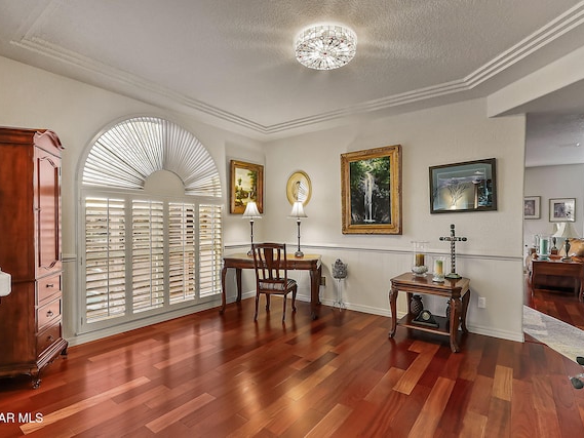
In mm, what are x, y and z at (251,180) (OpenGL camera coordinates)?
(-625, 613, -5107)

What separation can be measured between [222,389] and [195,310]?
2046 mm

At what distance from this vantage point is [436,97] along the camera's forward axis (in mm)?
3469

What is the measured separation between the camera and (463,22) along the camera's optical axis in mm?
2229

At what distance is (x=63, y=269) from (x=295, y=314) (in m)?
2.56

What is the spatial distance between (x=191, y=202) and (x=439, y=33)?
3.22 m

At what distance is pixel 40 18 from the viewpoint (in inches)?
88.5

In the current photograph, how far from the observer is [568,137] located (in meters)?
4.82

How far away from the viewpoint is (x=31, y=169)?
2.42m

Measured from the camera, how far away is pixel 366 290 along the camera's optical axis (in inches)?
168

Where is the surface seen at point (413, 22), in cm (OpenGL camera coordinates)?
(85, 138, -225)

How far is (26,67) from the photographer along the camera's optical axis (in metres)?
2.85

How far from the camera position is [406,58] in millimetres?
2762

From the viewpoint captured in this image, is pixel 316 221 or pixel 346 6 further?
pixel 316 221

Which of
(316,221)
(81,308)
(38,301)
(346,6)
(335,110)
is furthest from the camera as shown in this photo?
(316,221)

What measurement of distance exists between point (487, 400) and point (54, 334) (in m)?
3.35

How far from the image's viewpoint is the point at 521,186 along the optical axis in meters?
3.23

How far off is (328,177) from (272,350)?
251 centimetres

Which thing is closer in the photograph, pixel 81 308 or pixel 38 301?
pixel 38 301

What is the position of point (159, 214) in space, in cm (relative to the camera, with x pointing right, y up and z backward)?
(-155, 5, -385)

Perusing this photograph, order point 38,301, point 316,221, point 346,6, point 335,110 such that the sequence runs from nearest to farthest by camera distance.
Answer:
point 346,6, point 38,301, point 335,110, point 316,221

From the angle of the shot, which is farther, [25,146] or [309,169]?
[309,169]

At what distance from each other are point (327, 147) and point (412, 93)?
144cm
